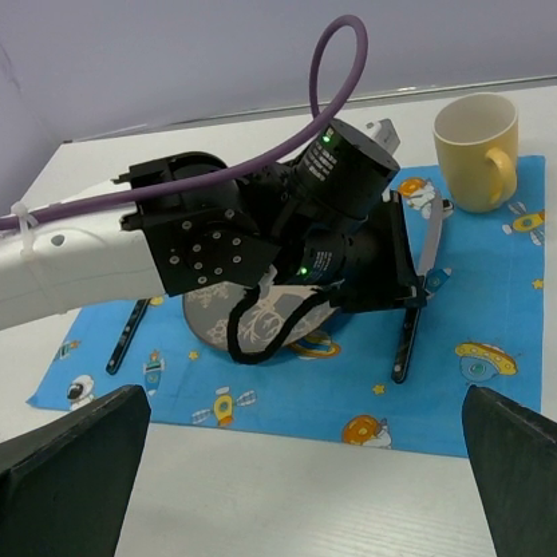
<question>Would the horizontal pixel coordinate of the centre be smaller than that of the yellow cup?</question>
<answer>Yes.</answer>
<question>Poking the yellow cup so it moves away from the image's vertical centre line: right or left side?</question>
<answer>Left.</answer>
